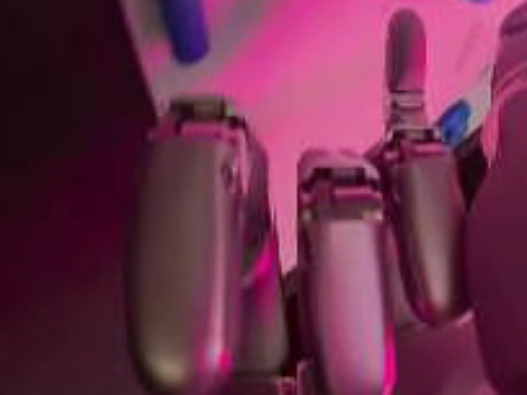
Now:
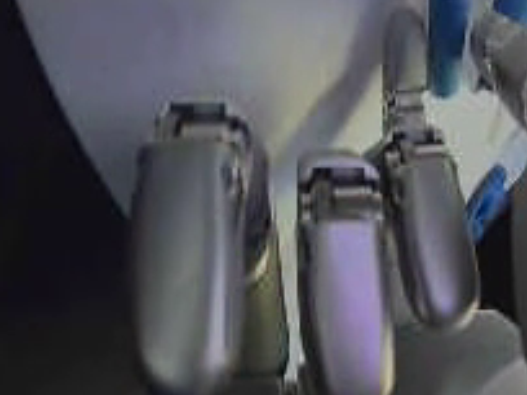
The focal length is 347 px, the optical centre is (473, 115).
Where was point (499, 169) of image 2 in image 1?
[464, 103]
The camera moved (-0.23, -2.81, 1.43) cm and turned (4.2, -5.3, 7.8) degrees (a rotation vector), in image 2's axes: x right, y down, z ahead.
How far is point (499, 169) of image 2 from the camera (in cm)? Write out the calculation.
In image 1: (464, 103)
Lens distortion: too large to triangulate
Depth ≈ 35.4 cm
